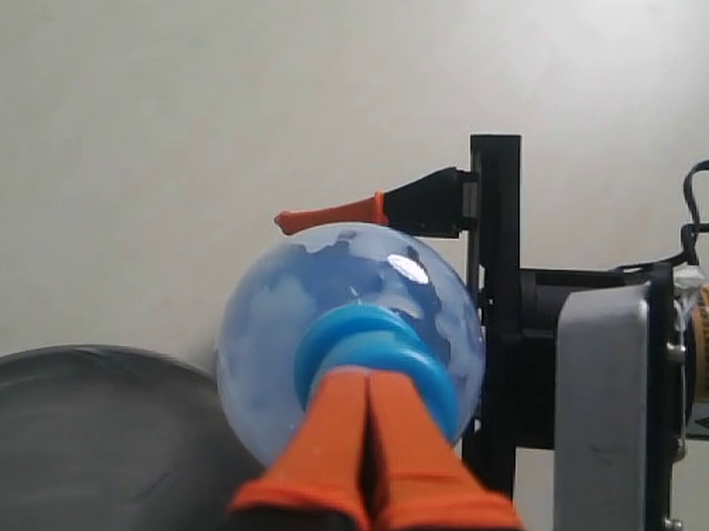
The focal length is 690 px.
Where along the depth axis is the surface at (696, 359), counting from the camera? In millimeters, please. Tell me briefly.
About 232mm from the camera.
The surface at (211, 0) to the surface at (6, 96), how far? In millimeters, please. Tell me briefly.
Straight line: 139mm.
i need the depth for the surface at (211, 0)
In millimeters, please. Tell me briefly.
About 451mm from the camera.
What's the z-distance of the surface at (139, 376) from the camera? In millimeters, please. Tell me briefly.
Roughly 363mm.
